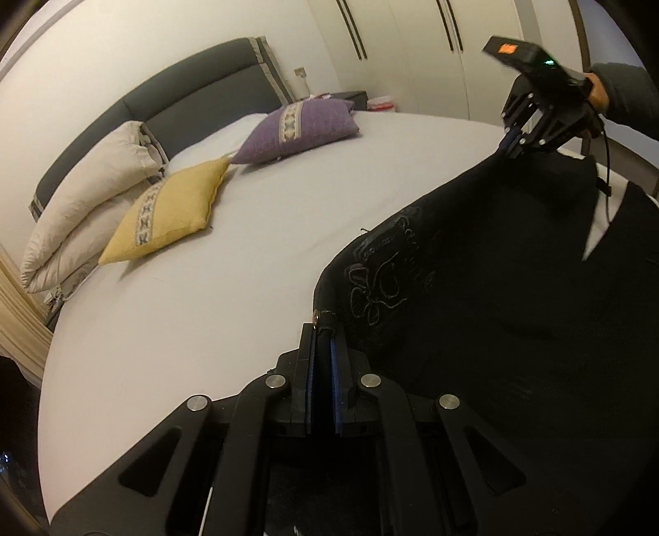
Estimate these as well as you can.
### Depth check: which is nearer the camera, the surface at (452, 143) or the surface at (196, 358)?
the surface at (196, 358)

### Depth check: which is nearer the camera, the surface at (155, 195) or the surface at (278, 332)?
the surface at (278, 332)

### Depth check: which is nearer the camera, the surface at (480, 113) or the surface at (221, 210)?
the surface at (221, 210)

### Tell me how far into the scene the surface at (402, 99) sits, measured from the camera.
1.482 meters

### What's the spatial distance between the surface at (196, 358) and the surface at (278, 332)?
0.136 meters

